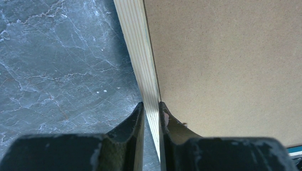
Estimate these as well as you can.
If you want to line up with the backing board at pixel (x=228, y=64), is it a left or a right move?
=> Right.
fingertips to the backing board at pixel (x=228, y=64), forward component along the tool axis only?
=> 0.024 meters.
